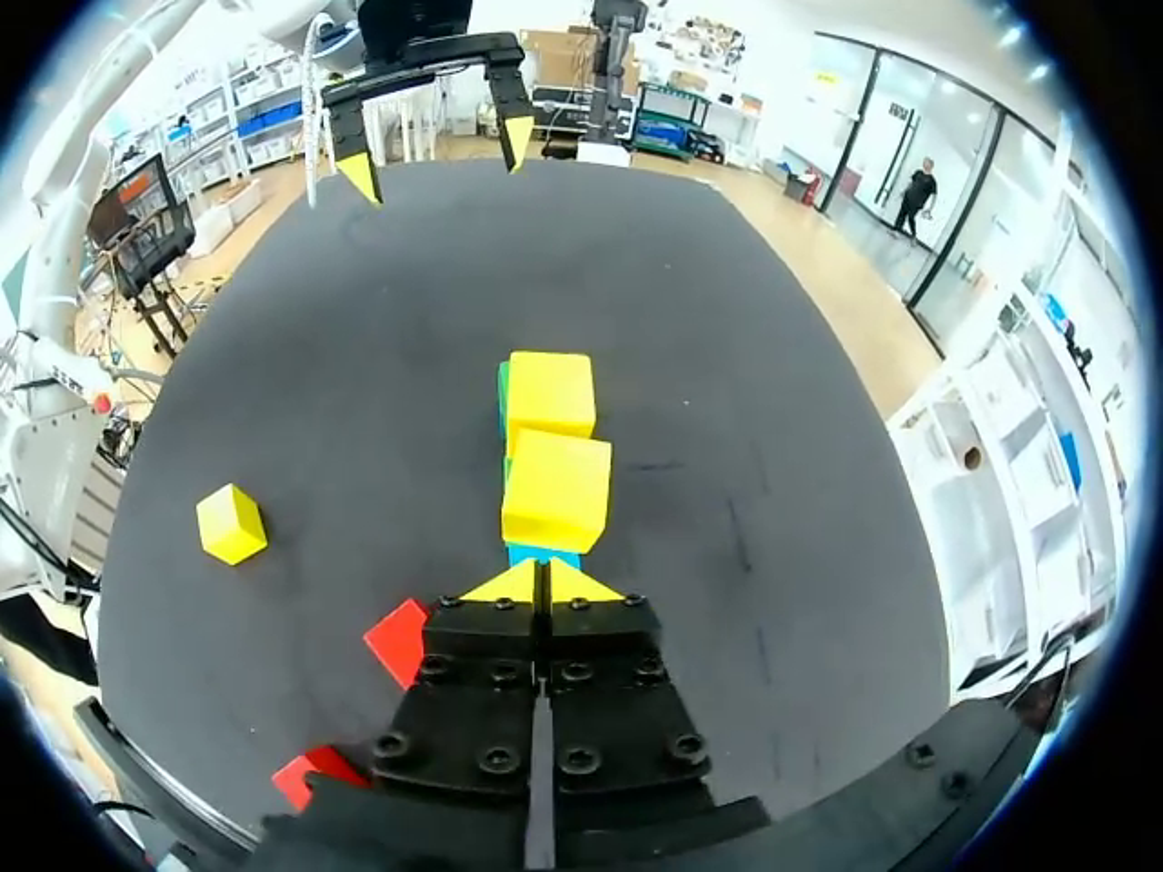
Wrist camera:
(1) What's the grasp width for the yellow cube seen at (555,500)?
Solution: About 1.2 inches across.
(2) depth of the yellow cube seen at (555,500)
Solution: Its depth is about 4.3 inches.
